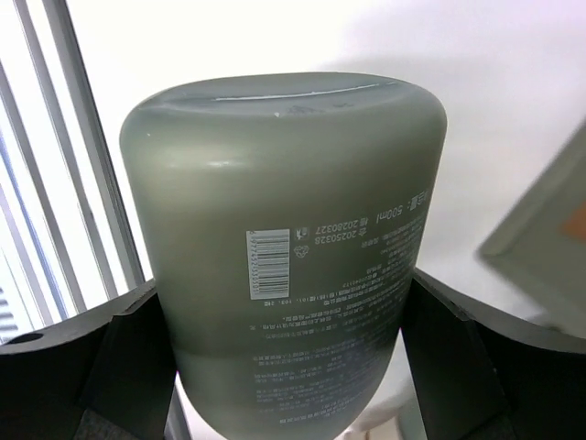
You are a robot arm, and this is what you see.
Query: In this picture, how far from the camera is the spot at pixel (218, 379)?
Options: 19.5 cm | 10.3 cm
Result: 10.3 cm
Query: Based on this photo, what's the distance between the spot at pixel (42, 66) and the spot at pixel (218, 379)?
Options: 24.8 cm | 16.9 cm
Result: 24.8 cm
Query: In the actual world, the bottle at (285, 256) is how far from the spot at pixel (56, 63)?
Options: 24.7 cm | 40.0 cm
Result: 24.7 cm
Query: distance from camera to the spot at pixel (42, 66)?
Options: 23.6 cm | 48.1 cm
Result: 23.6 cm
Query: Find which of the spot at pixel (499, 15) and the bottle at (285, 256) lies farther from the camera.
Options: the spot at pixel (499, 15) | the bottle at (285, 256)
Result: the spot at pixel (499, 15)
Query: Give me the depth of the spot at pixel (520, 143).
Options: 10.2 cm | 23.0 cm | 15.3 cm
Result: 23.0 cm
